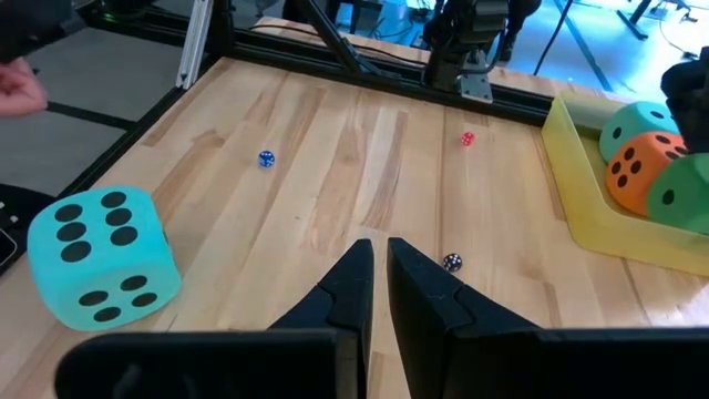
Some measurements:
How far is the small blue ball seen at (267, 159) laterally from where the fingertips are (m)? Tell me briefly. -> Probably 0.113 m to the left.
If we only count the gripper's forward direction, how far is the small blue ball seen at (267, 159) from the fingertips (m)? Tell me briefly. -> Roughly 0.321 m ahead of the tips.
